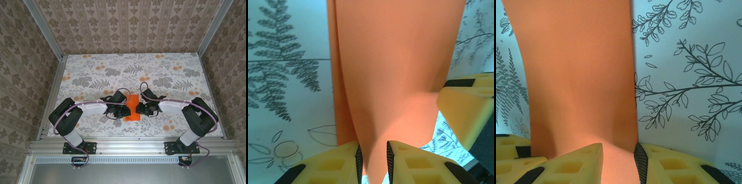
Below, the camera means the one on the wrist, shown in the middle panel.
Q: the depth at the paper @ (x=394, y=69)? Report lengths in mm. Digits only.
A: 93
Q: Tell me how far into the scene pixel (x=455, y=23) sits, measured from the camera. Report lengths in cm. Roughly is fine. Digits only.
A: 11
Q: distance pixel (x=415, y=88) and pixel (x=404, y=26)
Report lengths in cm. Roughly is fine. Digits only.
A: 4
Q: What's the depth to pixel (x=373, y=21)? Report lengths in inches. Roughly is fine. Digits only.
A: 3
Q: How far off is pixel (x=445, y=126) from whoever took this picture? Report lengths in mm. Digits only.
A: 160
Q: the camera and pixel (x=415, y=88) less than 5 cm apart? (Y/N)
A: N
